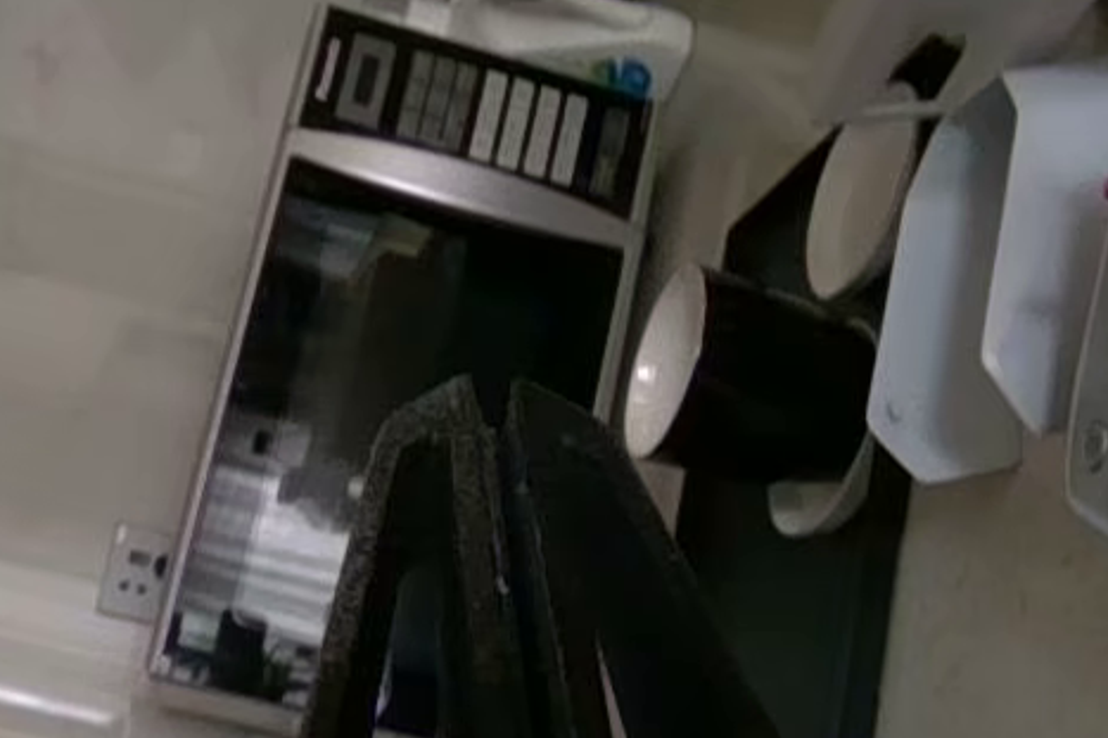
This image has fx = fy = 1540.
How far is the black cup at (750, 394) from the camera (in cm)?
72.2
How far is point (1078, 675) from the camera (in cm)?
51.0
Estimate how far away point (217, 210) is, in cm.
146.6
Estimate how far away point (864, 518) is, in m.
0.68
